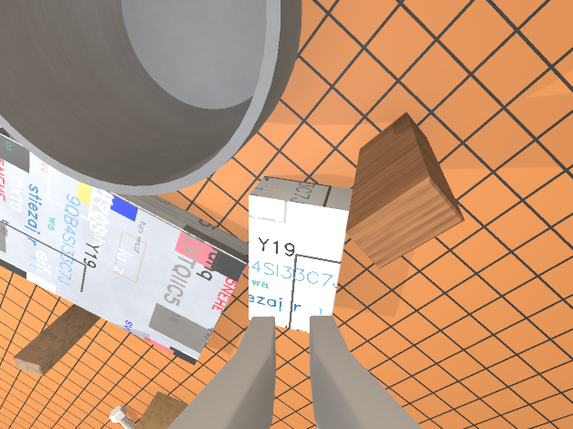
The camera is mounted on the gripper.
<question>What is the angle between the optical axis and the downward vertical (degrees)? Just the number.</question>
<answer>31</answer>
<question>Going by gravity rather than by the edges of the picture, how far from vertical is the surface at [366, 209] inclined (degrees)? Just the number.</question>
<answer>0</answer>
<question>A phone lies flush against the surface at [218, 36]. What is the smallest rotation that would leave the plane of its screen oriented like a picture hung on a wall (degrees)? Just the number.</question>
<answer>90</answer>
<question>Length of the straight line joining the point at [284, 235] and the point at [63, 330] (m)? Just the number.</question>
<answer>0.225</answer>
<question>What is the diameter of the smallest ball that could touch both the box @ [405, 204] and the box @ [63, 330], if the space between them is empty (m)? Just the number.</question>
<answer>0.276</answer>
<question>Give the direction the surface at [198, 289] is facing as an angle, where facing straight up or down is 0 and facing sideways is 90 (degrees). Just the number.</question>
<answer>0</answer>
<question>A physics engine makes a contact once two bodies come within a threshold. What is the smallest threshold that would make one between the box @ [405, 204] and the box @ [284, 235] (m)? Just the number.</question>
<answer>0.019</answer>
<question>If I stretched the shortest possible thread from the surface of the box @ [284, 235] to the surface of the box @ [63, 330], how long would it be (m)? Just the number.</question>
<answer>0.161</answer>
